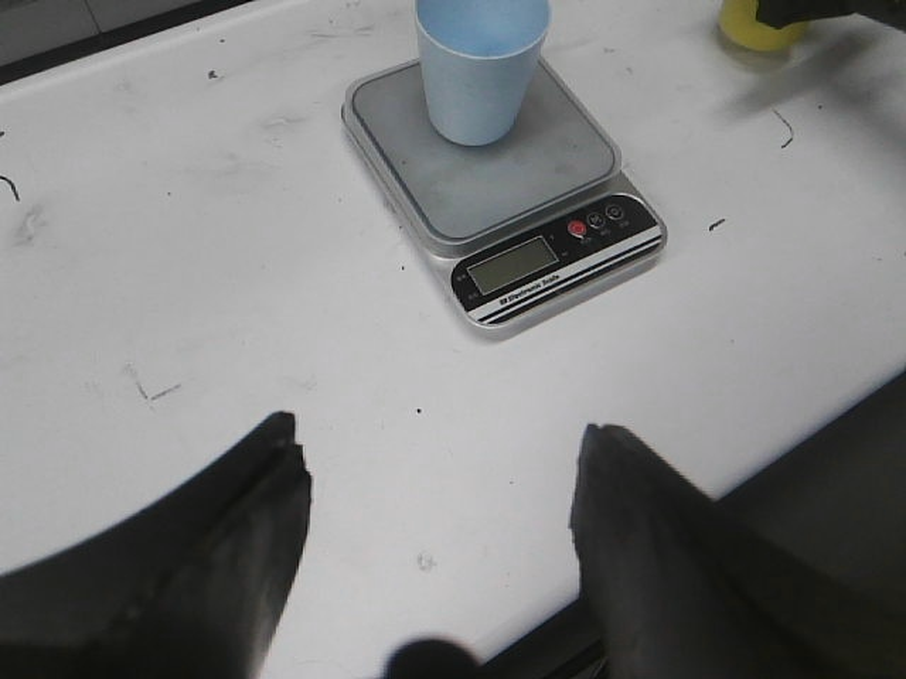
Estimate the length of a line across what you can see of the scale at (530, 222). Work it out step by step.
Actual size ≈ 14.4 cm
Edge pixels: (410, 230), (592, 119)
Size in pixels = √((592 - 410)² + (230 - 119)²) = 213 px
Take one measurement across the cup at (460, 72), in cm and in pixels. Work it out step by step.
Actual size ≈ 6.3 cm
Edge pixels: (422, 72), (532, 72)
Size in pixels = 532 - 422 = 110 px
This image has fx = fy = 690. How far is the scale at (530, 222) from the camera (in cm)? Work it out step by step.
Depth = focal length × actual size / size in pixels = 690 × 14.4 / 213 = 46.6 cm
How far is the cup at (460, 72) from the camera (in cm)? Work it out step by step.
Depth = focal length × actual size / size in pixels = 690 × 6.3 / 110 = 39.5 cm
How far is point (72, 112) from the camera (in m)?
0.490
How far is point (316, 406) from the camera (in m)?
0.394
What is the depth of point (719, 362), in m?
0.420
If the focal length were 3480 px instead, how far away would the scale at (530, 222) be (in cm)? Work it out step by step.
Depth = focal length × actual size / size in pixels = 3480 × 14.4 / 213 = 235.3 cm
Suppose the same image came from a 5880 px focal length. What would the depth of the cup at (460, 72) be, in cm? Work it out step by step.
Depth = focal length × actual size / size in pixels = 5880 × 6.3 / 110 = 336.8 cm
